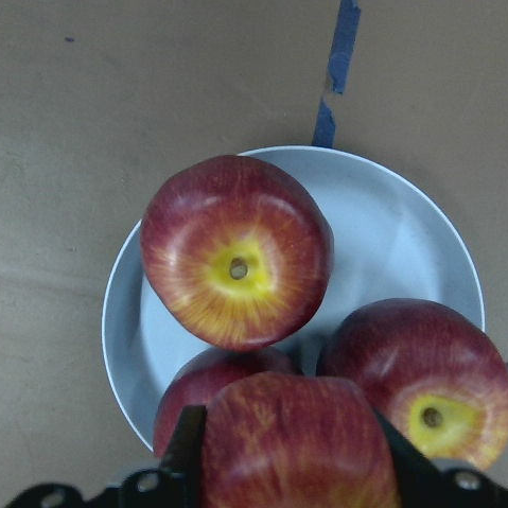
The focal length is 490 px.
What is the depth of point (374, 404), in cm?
18.9
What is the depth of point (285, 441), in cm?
11.6
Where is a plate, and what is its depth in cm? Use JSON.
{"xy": [398, 248], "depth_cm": 24.2}
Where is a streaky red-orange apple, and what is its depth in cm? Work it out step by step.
Pixel: (295, 441)
Endpoints: (204, 440), (385, 440)
Size in pixels = 385 − 204 = 181 px
Physical size ≈ 4.6 cm
Depth = focal length × physical size / size in pixels = 490 × 4.6 / 181 = 12.5 cm
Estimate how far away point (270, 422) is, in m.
0.12
